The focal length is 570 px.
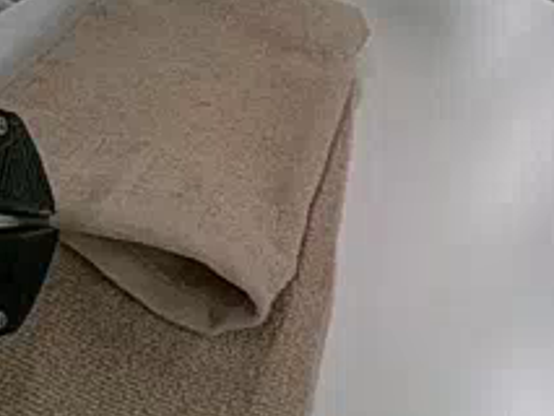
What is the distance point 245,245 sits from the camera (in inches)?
9.68

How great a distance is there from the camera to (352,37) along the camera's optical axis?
1.410ft

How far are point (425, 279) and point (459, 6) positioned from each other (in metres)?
0.405

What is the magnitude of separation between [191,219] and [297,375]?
79 mm

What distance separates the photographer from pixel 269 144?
31.7 centimetres

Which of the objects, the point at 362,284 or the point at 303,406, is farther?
the point at 362,284

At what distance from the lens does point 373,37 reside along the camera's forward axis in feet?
1.554

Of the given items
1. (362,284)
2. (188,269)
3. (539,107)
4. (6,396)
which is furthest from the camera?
(539,107)

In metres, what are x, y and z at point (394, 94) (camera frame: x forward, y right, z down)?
(0.419, 0.085, -0.083)

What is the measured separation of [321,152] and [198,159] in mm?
78

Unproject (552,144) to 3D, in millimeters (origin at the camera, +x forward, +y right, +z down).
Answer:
(455, 215, -50)

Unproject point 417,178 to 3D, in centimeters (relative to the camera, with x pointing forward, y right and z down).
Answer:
(35.7, 8.7, -1.9)

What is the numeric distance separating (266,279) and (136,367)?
6.4cm

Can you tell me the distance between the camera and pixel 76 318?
210 millimetres

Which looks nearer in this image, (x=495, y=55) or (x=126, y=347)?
(x=126, y=347)

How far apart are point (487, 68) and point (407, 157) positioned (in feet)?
0.653

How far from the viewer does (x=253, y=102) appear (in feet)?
1.111

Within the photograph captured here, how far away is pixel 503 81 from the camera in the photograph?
0.504m

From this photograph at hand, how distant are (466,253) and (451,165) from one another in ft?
0.260

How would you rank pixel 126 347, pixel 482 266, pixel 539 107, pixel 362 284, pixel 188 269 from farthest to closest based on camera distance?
pixel 539 107
pixel 482 266
pixel 362 284
pixel 188 269
pixel 126 347

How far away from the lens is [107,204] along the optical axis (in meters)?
0.234

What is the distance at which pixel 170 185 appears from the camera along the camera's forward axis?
0.259m

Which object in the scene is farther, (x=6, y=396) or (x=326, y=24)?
(x=326, y=24)
